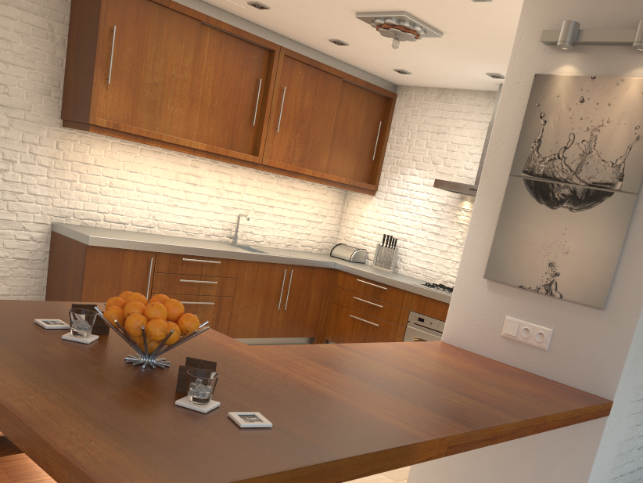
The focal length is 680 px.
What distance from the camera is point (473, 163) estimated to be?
6906 mm

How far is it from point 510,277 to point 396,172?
4.22m

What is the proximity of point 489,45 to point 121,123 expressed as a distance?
110 inches

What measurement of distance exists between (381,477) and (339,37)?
3.75 meters

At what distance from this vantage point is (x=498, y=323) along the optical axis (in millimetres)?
3491

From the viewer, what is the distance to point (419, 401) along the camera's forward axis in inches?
94.3

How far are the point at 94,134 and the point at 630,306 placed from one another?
14.6 ft

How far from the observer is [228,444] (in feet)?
5.42

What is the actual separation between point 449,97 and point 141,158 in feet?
10.1

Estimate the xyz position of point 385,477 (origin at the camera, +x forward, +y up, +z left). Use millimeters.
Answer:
(3936, -1411, -383)

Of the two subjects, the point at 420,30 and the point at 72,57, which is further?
the point at 72,57

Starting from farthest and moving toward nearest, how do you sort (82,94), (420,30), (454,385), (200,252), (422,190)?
(422,190), (200,252), (82,94), (420,30), (454,385)

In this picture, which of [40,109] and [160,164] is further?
[160,164]

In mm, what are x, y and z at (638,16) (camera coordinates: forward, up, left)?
(3202, 971, -1395)

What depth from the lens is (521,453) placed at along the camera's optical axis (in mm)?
3310

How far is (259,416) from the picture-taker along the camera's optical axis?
73.5 inches

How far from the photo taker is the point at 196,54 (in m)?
5.93

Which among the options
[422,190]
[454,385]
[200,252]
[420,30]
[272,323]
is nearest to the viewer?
[454,385]

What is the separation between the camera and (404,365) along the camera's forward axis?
2944 mm

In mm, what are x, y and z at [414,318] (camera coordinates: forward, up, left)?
(6470, -728, -883)

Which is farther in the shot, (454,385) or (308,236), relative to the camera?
(308,236)

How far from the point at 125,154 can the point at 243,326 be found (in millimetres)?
1811

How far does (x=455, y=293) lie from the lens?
3.69m
